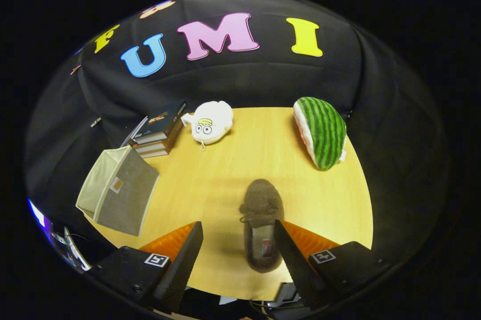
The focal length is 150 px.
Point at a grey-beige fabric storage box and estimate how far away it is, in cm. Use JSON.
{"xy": [121, 191], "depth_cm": 30.0}
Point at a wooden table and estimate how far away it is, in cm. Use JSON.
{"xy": [226, 178], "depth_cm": 41.9}
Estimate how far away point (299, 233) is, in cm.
10.7
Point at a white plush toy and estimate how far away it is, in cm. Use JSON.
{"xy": [212, 120], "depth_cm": 47.1}
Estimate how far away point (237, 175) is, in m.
0.417
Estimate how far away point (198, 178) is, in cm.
43.9
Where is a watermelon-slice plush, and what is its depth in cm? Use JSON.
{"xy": [321, 131], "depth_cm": 33.4}
